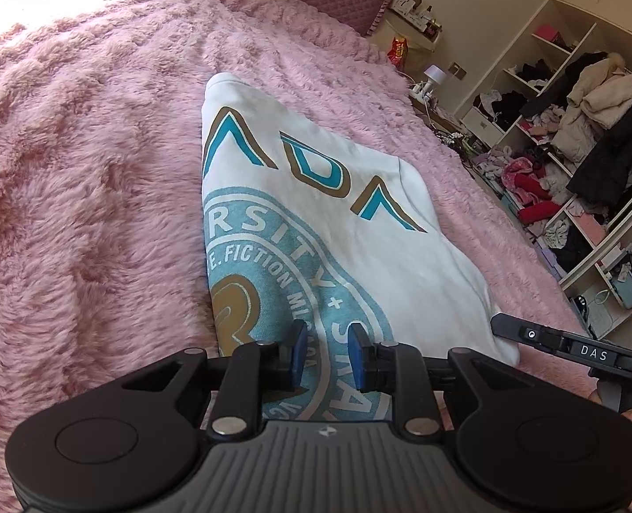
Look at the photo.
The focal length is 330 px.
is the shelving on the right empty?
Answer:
No, it's full of clothes.
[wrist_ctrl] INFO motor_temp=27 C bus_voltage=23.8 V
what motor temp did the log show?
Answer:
27 C
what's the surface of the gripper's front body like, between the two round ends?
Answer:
It's dark gray with a row of parallel ridges.
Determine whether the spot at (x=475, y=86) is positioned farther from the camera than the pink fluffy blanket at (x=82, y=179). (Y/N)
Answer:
Y
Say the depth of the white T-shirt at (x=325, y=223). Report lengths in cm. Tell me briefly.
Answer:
22.2 centimetres or so.
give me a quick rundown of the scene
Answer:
A black gripper is over a bed with a fluffy pink cover, where a folded white garment with blue and brown printing is lying. Open shelves packed with messy clothes are on the right, and a small lamp stands near the far side of the bed. A second black tool is at the right edge, by the garment.
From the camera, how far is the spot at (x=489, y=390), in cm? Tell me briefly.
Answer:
Somewhere near 6.6 centimetres.
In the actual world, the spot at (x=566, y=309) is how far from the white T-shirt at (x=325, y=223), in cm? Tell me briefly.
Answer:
That's roughly 52.8 centimetres.
